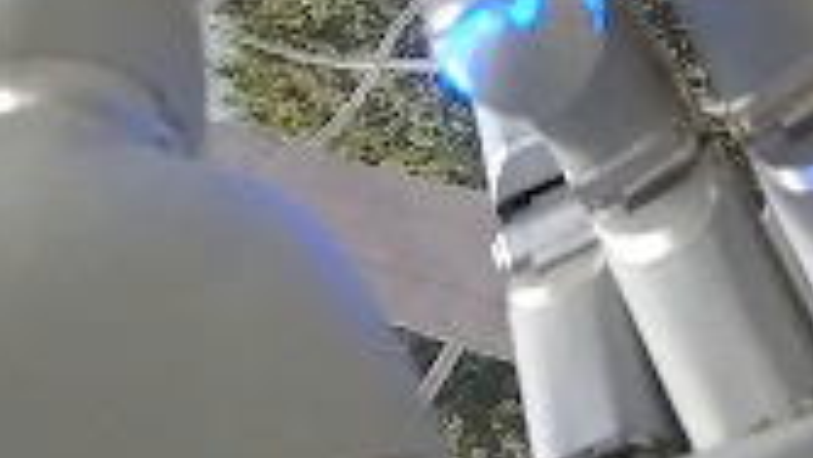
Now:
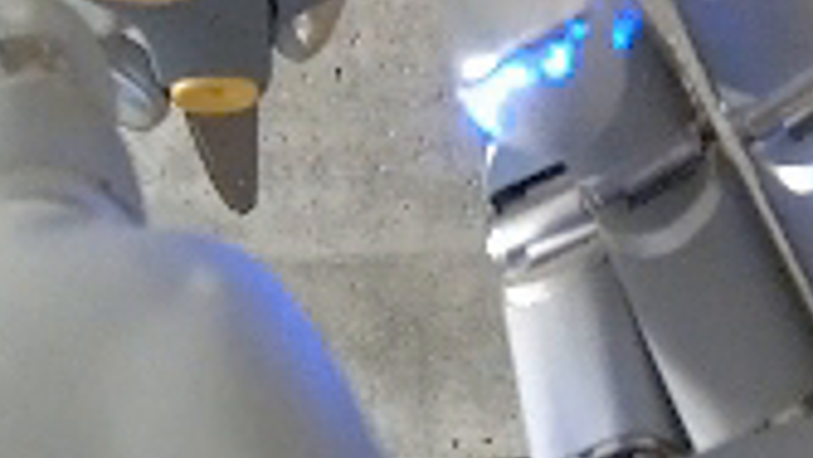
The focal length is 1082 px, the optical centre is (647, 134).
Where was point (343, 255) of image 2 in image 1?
out of view
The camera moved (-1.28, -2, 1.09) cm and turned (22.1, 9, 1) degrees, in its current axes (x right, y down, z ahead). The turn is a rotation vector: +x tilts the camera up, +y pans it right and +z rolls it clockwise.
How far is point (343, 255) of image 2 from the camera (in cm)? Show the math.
In image 1: out of view, so can't triangulate
Depth by eye ≈ 103.7 cm
